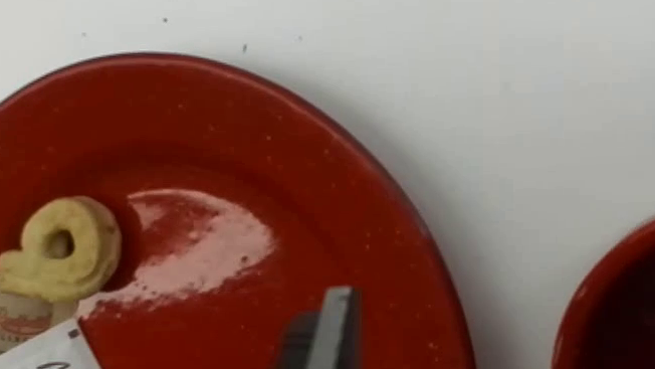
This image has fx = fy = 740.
The surface at (x=406, y=70) and the plate at (x=178, y=104) are 87 millimeters apart.
Looking at the surface at (x=65, y=185) and the surface at (x=448, y=173), what sits nearer the lens is the surface at (x=448, y=173).
The surface at (x=65, y=185) and the surface at (x=448, y=173) sit about 160 millimeters from each other.
The 3D distance between the surface at (x=87, y=3) and the surface at (x=500, y=68) comes to 176 millimeters.
